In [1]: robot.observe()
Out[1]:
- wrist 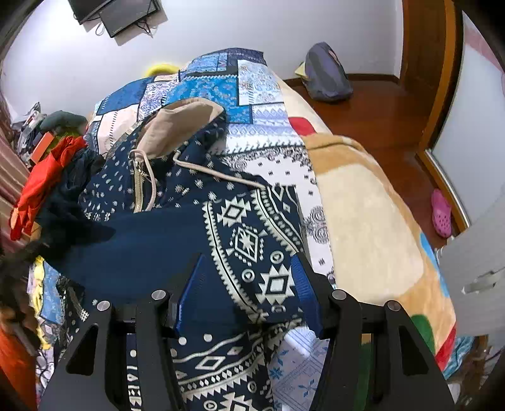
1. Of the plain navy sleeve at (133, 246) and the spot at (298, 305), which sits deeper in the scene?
The plain navy sleeve at (133, 246)
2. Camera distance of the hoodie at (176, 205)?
25 cm
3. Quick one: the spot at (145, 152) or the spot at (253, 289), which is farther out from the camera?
The spot at (145, 152)
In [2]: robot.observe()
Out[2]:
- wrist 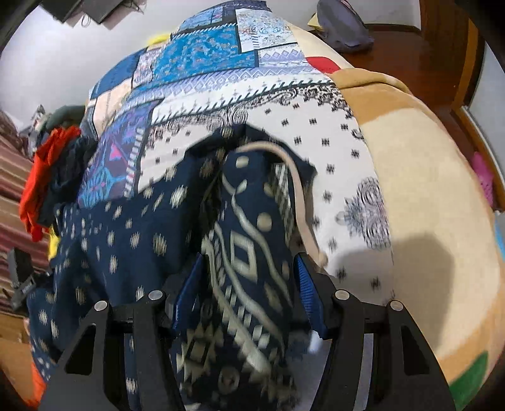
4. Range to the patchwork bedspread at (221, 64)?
28 cm
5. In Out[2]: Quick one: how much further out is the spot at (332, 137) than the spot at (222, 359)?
6 cm
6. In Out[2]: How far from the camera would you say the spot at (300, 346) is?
9 cm
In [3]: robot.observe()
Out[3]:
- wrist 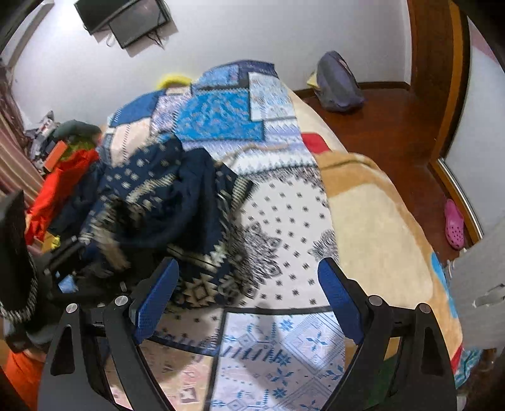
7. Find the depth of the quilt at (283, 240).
23 cm
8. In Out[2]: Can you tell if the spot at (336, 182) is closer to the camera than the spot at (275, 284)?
No
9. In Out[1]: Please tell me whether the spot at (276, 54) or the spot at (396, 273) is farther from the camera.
The spot at (276, 54)
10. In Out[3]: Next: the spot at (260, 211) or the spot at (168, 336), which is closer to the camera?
The spot at (168, 336)
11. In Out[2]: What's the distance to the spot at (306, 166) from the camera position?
13 cm
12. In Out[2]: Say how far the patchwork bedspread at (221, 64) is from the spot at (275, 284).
36 cm
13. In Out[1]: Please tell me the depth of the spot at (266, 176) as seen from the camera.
27 cm
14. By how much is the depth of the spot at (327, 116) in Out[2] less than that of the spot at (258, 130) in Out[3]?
29 cm
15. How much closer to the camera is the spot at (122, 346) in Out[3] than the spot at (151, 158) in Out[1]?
22 cm
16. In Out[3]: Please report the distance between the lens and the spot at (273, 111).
46 cm
